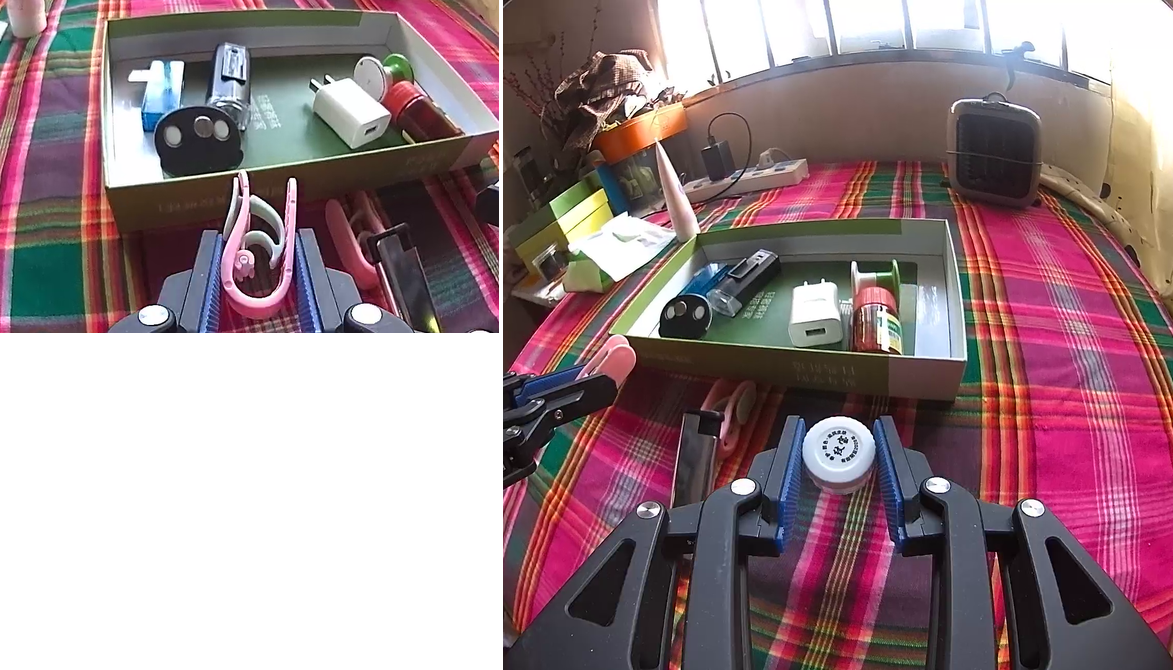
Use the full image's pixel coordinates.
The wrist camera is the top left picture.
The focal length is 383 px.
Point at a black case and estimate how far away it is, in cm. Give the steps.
Position in the image: (229, 84)
Endpoints: (211, 82), (250, 89)
Size in pixels = √((250 − 211)² + (89 − 82)²) = 40 px
Real size ≈ 2.3 cm
Distance from the camera = focal length × real size ÷ size in pixels = 383 × 2.3 ÷ 40 = 22.0 cm
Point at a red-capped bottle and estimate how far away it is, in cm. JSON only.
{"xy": [420, 112], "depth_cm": 22.3}
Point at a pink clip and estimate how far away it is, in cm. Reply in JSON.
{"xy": [256, 267], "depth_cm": 11.3}
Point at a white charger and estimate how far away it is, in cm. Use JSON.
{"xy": [352, 112], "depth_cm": 22.2}
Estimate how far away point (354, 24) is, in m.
0.301
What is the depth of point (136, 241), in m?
0.170
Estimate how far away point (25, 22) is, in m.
0.267
